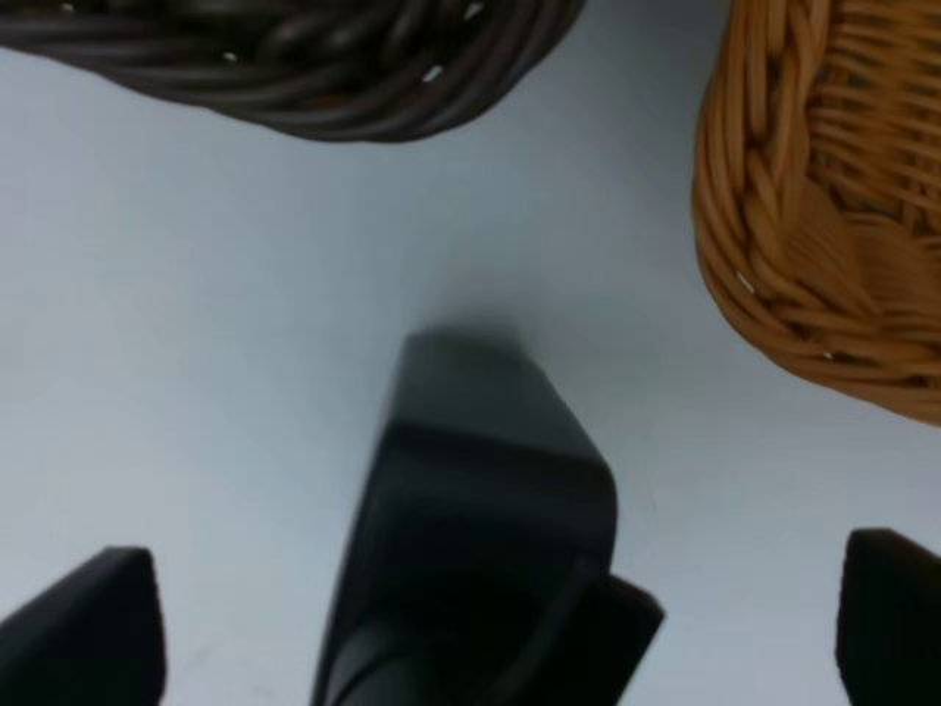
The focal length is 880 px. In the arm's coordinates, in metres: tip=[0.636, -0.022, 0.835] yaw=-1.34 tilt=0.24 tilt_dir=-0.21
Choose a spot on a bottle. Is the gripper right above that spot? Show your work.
Bottle: pixel (471, 502)
Where the gripper would land: (503, 585)
Offset right in the image ≈ -0.004 m
Offset up in the image ≈ 0.010 m
Image right, in the arm's axes = (cos(yaw), sin(yaw)) = (cos(-1.34), sin(-1.34)) = (0.229, -0.973)
Image up, in the arm's axes = (-sin(yaw), cos(yaw)) = (0.973, 0.229)
Move = offset right × image right + offset up × image up = -0.004 × (0.229, -0.973) + 0.010 × (0.973, 0.229) = (0.009, 0.006) m
Goal = tip + move = (0.636, -0.022) + (0.009, 0.006) = (0.645, -0.016) m
Distance to move = √(0.009² + 0.006²) = 0.011 m
Lined up (within 0.02 m)? 0.011 < 0.02, so yes
